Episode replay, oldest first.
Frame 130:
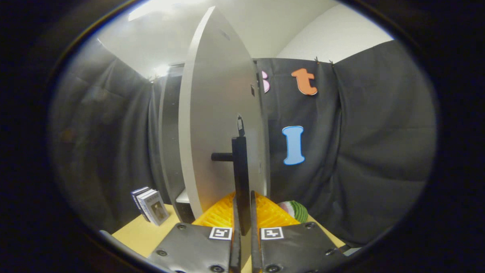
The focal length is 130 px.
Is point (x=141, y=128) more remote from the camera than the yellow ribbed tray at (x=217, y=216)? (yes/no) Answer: yes
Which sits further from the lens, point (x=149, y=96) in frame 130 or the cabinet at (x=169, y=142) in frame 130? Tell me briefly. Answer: Point (x=149, y=96) in frame 130 is the more distant one.
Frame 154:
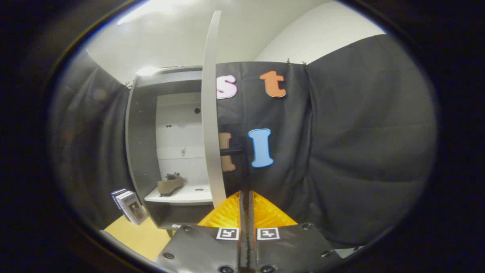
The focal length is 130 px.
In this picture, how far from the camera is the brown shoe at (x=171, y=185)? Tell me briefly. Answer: The depth is 47.9 cm.
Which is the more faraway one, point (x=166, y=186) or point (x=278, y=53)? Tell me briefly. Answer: That's point (x=278, y=53).
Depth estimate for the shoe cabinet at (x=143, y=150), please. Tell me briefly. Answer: Estimated at 48.9 cm.
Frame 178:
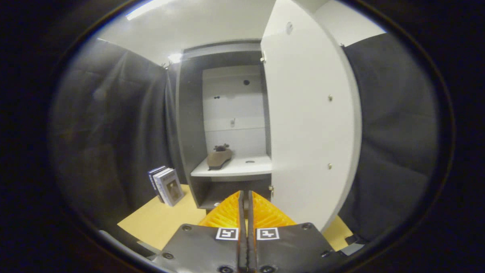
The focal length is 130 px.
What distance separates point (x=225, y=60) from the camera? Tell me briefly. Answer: Roughly 54.8 cm.
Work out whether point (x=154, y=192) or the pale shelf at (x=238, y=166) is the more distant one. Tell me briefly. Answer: Point (x=154, y=192) is the more distant one.
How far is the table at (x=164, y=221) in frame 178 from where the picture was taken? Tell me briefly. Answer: It's roughly 47.7 cm from the lens.
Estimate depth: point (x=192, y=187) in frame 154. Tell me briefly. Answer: It's 57.4 cm away.
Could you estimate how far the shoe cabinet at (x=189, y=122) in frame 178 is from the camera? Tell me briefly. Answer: Estimated at 53.1 cm.
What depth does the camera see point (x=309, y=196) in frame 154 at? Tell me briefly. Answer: Approximately 97.0 cm.
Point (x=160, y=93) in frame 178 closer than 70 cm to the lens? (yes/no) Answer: no
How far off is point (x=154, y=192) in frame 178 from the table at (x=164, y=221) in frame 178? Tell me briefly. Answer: Estimated: 42.5 cm.
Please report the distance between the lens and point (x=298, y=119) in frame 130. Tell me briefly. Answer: Point (x=298, y=119) in frame 130 sits about 89.6 cm away.
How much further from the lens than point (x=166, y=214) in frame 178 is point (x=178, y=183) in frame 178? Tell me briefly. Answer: It's 21.7 cm deeper.
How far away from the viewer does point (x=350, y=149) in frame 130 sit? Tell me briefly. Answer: About 73.9 cm.
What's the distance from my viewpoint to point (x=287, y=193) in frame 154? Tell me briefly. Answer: Approximately 98.6 cm.
